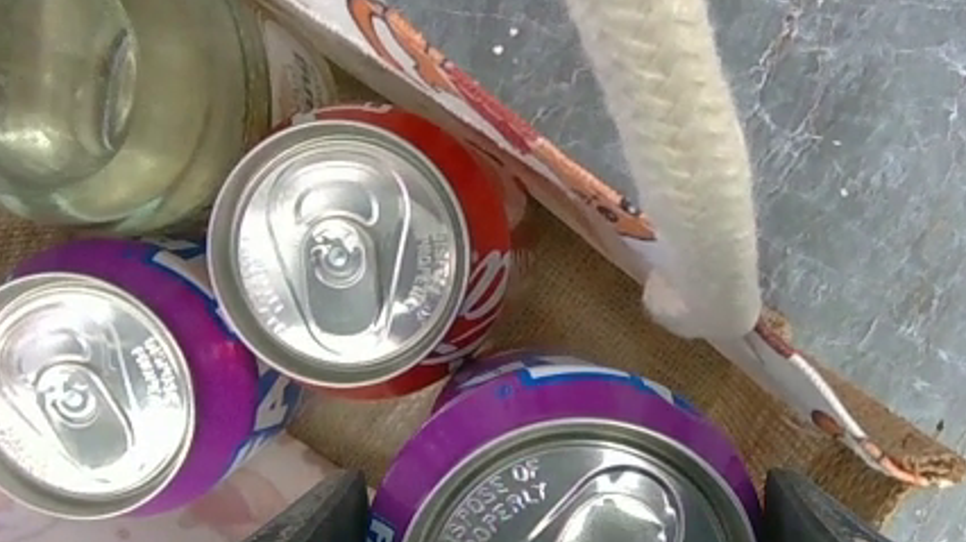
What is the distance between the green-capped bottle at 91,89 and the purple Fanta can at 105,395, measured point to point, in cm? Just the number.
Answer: 6.3
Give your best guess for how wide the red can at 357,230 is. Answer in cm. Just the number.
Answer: 6.2
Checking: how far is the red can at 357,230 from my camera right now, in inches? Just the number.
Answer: 7.1
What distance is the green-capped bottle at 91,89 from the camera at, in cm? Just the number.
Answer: 17.5
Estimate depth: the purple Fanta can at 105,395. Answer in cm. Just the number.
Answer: 18.7
